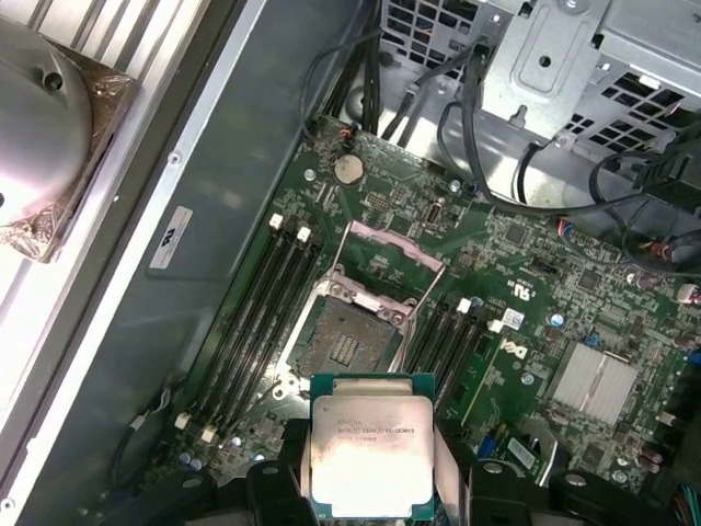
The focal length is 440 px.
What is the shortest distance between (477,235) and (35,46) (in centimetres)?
33.7

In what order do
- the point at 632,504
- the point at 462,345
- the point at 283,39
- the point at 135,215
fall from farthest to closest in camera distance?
the point at 462,345, the point at 283,39, the point at 135,215, the point at 632,504

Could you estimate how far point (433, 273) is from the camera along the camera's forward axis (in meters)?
0.30

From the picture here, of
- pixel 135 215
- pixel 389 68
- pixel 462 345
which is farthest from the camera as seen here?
pixel 389 68

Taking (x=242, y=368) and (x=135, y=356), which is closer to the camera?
(x=135, y=356)

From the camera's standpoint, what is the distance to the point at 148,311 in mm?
208

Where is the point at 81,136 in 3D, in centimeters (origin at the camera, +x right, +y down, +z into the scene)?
(-19.5, -9.6, 31.5)

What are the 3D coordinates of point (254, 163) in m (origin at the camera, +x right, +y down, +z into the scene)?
(-0.053, -0.060, 0.250)

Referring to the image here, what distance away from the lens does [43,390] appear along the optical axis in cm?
15.5

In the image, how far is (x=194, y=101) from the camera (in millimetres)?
157

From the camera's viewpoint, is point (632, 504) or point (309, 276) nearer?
point (632, 504)

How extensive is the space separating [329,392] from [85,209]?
28.1 centimetres

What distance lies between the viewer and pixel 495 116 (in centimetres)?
22.1

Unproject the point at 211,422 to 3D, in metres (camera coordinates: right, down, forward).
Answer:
(-0.091, 0.104, 0.291)

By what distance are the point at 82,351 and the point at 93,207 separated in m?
0.22

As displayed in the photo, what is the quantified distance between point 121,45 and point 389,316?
0.977ft

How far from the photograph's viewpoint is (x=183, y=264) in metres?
0.22

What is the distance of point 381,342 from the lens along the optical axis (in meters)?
0.29

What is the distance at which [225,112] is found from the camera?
182 millimetres

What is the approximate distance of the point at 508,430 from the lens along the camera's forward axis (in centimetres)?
27.5

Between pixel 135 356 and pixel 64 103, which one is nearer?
pixel 135 356

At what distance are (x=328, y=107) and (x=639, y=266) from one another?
0.24m

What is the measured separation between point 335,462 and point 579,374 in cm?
20.3
